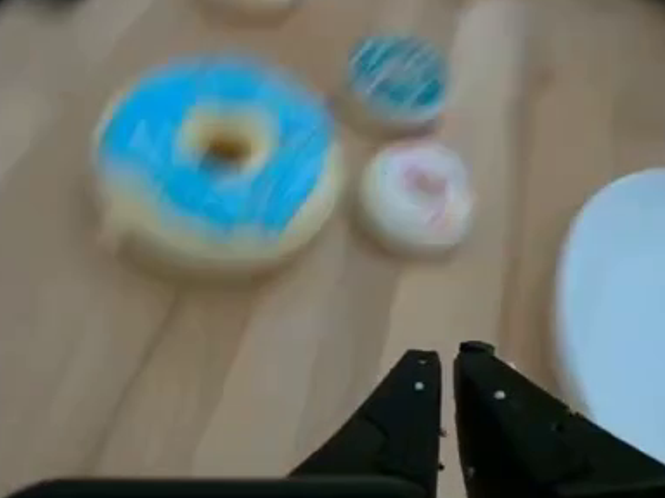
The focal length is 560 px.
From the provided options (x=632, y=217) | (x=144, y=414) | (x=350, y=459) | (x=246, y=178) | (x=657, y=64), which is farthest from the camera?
(x=657, y=64)

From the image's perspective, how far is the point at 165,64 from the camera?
0.848 feet

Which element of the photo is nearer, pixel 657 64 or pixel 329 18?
pixel 329 18

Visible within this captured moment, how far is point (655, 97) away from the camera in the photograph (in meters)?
0.34

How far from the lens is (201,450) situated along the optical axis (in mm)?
173

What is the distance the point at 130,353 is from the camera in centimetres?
18.5

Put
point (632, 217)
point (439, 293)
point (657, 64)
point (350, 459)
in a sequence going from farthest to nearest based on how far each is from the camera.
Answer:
point (657, 64), point (632, 217), point (439, 293), point (350, 459)

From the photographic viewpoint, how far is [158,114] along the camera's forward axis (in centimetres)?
20.7

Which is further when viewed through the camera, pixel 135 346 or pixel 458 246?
pixel 458 246

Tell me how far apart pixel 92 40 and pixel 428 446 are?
25.3cm

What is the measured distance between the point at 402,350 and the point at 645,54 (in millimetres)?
309

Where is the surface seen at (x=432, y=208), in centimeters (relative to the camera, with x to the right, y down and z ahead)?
(4.2, -1.7, 23.1)

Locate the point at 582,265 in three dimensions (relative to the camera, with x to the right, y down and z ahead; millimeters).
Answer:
(105, 7, 225)

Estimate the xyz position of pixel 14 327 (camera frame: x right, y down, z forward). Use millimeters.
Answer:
(-97, 25, 182)

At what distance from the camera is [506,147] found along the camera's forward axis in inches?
11.11

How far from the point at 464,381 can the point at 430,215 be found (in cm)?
15.1

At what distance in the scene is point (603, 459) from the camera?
56 mm

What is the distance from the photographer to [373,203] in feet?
0.75

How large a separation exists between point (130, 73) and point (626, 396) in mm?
245

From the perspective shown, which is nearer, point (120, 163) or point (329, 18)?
point (120, 163)

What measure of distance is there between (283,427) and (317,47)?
7.64 inches

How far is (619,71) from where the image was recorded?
0.35m

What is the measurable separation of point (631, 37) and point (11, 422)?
0.42m
